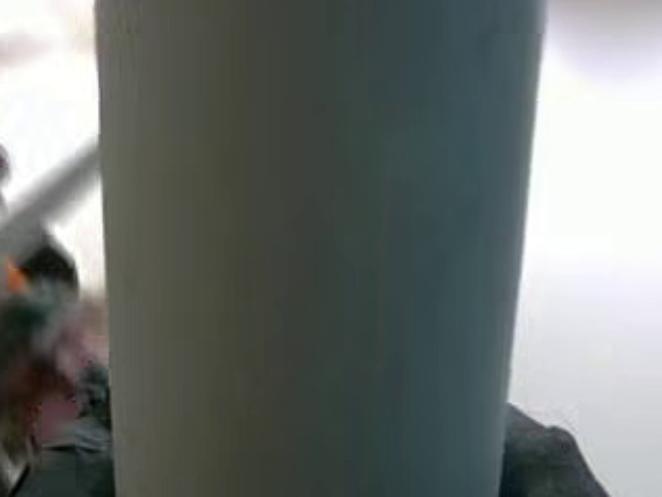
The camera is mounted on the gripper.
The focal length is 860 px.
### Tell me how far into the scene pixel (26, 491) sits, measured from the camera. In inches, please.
3 in

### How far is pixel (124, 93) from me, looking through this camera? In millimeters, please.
61 mm

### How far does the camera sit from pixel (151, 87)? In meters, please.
0.06 m

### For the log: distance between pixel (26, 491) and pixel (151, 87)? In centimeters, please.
4 cm

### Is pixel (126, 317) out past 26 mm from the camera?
Yes

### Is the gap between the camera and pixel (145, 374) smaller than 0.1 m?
Yes

